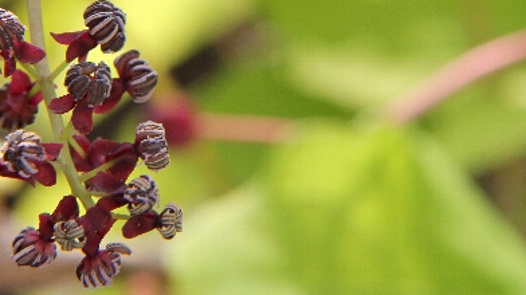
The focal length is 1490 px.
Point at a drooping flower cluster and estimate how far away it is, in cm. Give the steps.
Position in the image: (83, 153)
Endpoints: (0, 8), (118, 271)
Size in the image = √((118 − 0)² + (271 − 8)²) = 288 px
Real size ≈ 2.4 cm
Depth = focal length × real size / size in the image = 1490 × 2.4 / 288 = 12.4 cm
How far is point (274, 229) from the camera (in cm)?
20.1
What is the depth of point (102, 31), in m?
0.122
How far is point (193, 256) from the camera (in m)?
0.198
